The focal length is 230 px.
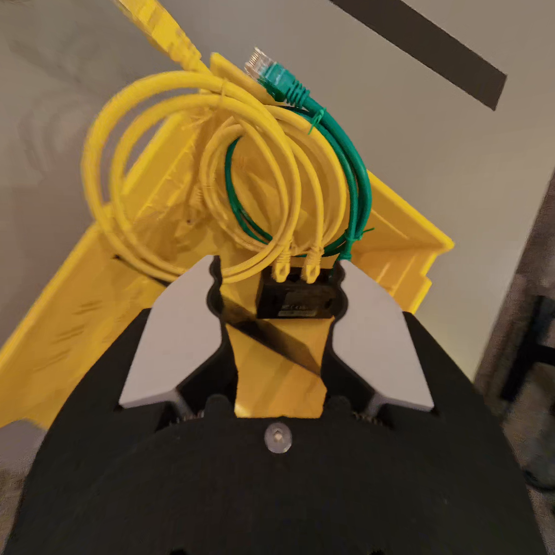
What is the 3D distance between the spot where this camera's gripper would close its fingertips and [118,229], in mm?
104

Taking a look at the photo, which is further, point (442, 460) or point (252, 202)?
point (252, 202)

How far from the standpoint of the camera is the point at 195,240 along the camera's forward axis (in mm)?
244

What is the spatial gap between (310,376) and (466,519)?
0.650 ft

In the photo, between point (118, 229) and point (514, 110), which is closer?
point (118, 229)

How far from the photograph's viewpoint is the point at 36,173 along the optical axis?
0.217m

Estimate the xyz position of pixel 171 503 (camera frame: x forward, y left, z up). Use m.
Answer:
(0.040, 0.018, -0.039)

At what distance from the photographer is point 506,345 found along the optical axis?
1199 millimetres

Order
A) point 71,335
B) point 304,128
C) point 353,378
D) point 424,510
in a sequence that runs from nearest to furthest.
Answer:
point 424,510 → point 353,378 → point 304,128 → point 71,335

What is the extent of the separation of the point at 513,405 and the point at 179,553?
1.845m

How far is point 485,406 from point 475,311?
1.067 ft

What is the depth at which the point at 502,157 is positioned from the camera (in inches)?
11.85

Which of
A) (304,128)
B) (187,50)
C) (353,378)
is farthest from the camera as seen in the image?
(304,128)

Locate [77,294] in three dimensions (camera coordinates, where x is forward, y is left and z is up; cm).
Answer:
(15.6, 13.4, -1.2)

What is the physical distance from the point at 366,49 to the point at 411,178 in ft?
0.496

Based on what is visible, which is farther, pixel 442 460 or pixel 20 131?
pixel 20 131

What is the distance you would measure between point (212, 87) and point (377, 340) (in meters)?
0.133

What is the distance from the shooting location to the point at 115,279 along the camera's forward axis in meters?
0.185

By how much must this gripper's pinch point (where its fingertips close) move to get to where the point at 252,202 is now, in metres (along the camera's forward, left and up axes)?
(0.109, 0.027, 0.071)

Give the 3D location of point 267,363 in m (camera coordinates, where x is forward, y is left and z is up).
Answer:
(0.263, 0.011, -0.097)

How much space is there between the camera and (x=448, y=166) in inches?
11.37

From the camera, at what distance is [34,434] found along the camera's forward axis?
22.7 centimetres

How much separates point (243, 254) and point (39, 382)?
7.53 inches

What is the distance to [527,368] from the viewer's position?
1159 mm

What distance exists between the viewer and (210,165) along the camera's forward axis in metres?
0.176

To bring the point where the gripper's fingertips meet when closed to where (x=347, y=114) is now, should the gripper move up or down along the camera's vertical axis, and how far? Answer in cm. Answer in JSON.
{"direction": "up", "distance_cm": 17.5}

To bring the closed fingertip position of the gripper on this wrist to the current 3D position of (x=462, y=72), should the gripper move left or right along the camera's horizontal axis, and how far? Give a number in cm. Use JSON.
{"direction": "right", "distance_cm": 22.5}
